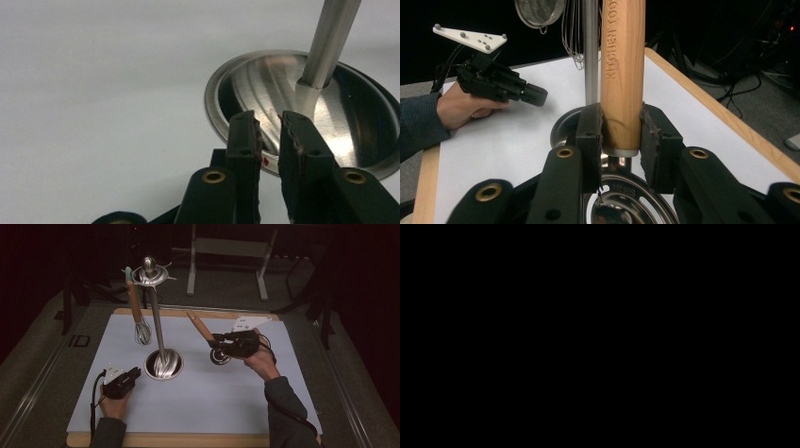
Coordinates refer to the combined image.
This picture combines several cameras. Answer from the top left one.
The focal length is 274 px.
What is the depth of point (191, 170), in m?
0.145
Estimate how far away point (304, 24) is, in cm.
30.5
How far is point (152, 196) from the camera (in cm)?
13.1
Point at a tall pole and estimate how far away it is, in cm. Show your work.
Position in the image: (337, 25)
Endpoints: (318, 22), (347, 34)
Apparent size = √((347 - 318)² + (34 - 22)²) = 31 px
Actual size ≈ 1.7 cm
Depth = focal length × actual size / apparent size = 274 × 1.7 / 31 = 15.0 cm
